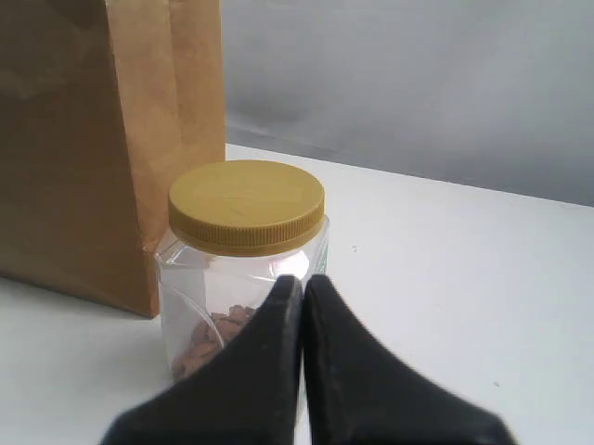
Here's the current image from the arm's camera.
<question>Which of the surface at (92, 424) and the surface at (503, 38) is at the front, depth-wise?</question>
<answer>the surface at (92, 424)</answer>
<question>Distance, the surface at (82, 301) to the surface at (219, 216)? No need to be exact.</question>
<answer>about 245 millimetres</answer>
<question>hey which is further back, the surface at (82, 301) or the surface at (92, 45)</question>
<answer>the surface at (82, 301)</answer>
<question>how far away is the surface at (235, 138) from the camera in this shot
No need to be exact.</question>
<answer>about 976 millimetres</answer>
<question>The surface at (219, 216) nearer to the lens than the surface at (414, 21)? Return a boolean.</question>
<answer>true</answer>
